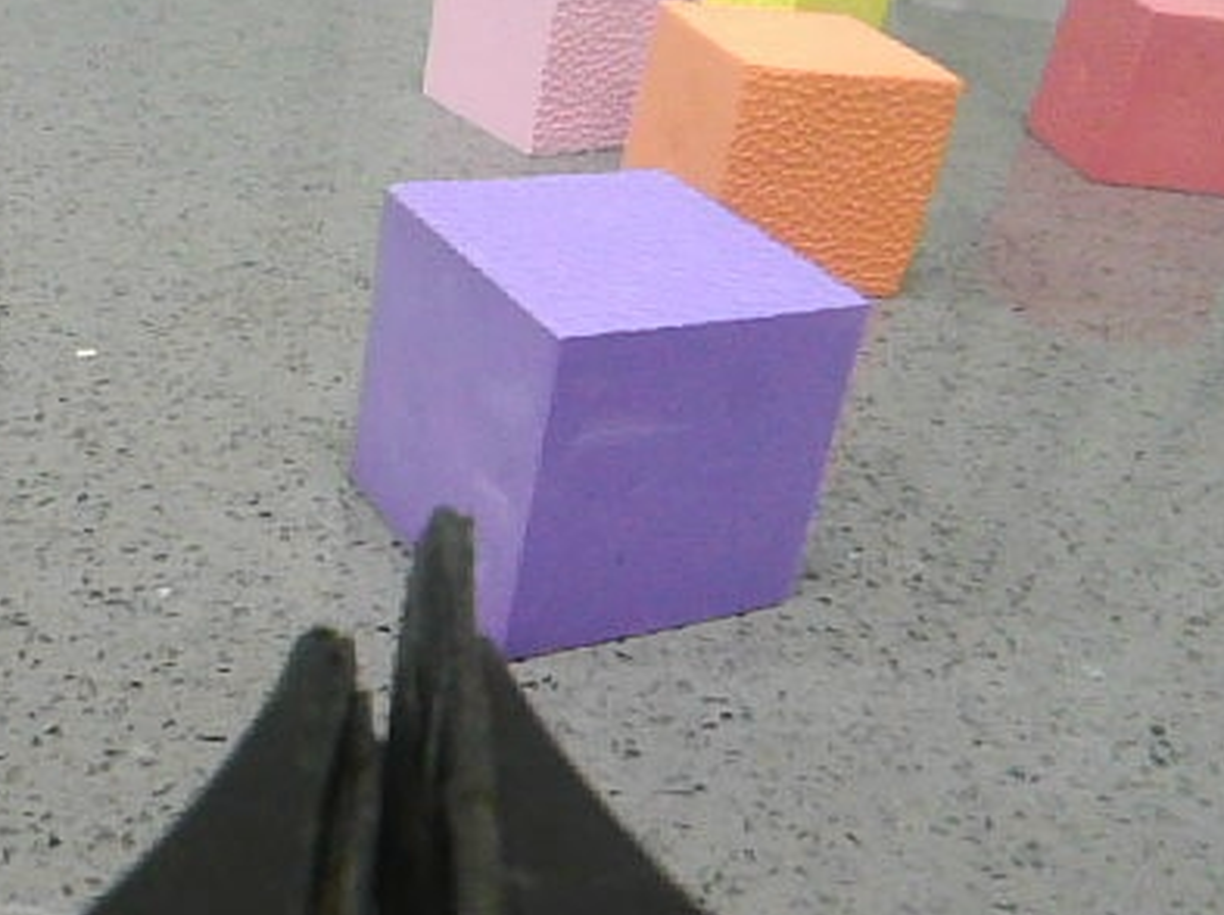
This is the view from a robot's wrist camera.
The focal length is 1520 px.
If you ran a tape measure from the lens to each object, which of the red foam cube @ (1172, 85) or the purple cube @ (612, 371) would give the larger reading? the red foam cube
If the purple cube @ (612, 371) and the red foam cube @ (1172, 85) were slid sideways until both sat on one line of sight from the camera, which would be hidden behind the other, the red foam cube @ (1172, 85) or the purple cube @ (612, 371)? the red foam cube
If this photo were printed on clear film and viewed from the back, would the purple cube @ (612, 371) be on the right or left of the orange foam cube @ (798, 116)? right
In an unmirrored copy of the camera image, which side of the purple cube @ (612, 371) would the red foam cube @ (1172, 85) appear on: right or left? right
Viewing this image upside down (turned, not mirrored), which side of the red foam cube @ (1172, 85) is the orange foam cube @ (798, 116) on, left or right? right
